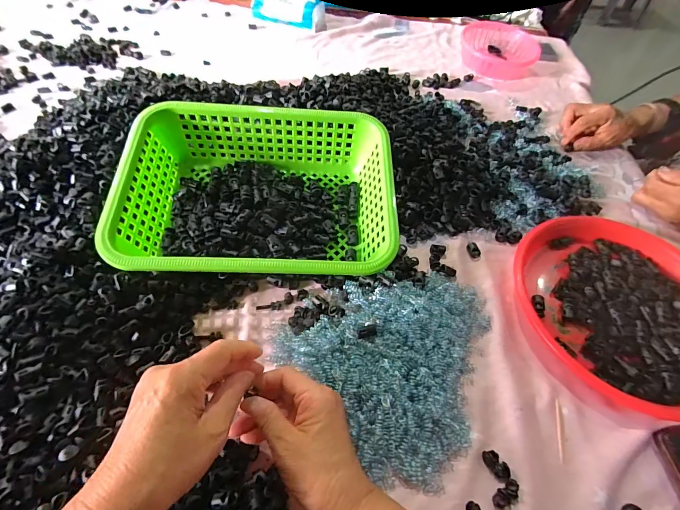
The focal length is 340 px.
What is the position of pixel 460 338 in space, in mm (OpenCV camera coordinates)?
(133, 91, 371)

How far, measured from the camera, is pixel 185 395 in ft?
0.748

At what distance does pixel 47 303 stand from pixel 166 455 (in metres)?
0.235

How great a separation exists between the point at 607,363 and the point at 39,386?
56.4cm

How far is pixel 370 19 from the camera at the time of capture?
878 millimetres

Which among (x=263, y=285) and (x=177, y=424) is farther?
(x=263, y=285)

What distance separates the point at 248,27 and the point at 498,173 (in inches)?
28.01

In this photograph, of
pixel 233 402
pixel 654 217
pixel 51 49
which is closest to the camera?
pixel 233 402

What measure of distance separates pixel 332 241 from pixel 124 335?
0.249m

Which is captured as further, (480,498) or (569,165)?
(569,165)

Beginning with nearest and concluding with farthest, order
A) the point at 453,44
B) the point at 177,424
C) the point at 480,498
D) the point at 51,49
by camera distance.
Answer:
the point at 177,424 < the point at 480,498 < the point at 51,49 < the point at 453,44

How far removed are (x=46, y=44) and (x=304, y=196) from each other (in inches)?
29.34

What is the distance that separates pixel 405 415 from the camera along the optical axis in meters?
0.318

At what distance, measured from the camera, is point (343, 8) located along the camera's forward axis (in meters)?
0.918

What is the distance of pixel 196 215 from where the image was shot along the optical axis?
0.417 m

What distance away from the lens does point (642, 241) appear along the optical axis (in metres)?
0.466

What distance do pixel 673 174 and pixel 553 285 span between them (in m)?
0.275

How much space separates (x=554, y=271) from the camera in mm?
445

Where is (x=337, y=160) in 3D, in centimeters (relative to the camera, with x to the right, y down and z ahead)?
(-0.3, -13.3, 47.6)

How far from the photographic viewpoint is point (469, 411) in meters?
0.340

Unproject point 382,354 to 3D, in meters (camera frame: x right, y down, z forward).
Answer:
(0.043, 0.100, 0.342)

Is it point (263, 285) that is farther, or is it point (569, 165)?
point (569, 165)

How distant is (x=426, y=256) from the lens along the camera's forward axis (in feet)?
1.482
